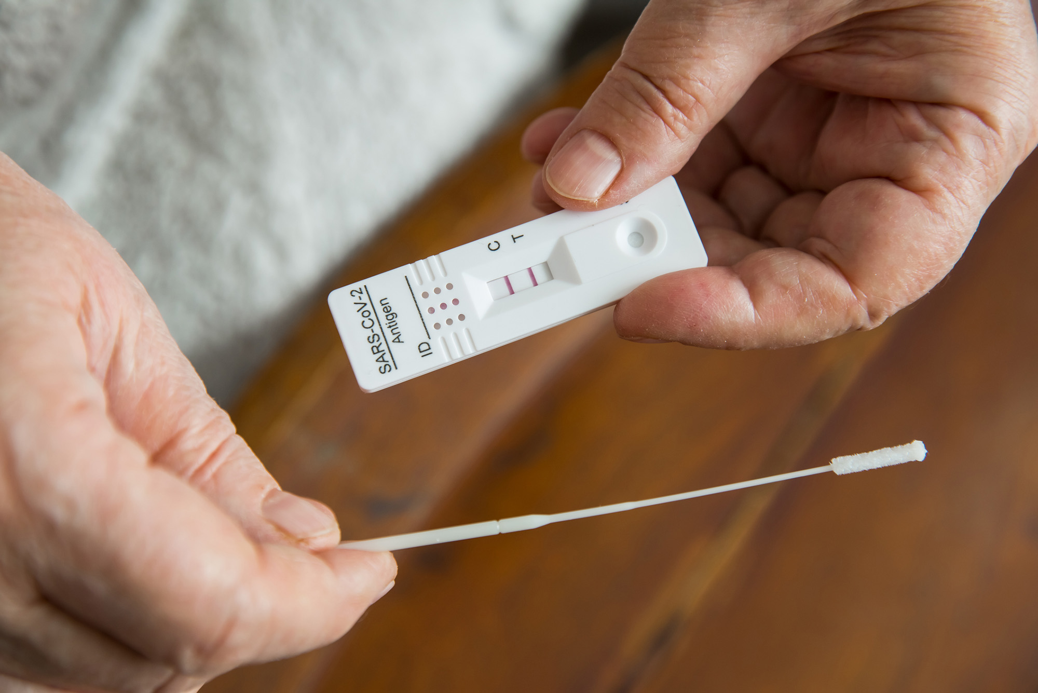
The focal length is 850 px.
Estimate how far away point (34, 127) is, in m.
0.193
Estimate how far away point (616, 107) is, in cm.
16.0
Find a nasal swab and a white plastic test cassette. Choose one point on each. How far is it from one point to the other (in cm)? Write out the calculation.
Nasal swab: at (576, 515), depth: about 15.5 cm
White plastic test cassette: at (511, 284), depth: about 16.7 cm
Difference in the image plane: about 4.4 cm
Depth difference = 16.7 - 15.5 = 1.2 cm
Straight-line distance = sqrt(difference in the image plane^2 + depth difference^2) = sqrt(4.4^2 + 1.2^2) = 4.6 cm
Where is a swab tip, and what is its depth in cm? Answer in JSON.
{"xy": [879, 458], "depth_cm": 16.1}
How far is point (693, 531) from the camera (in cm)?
21.3
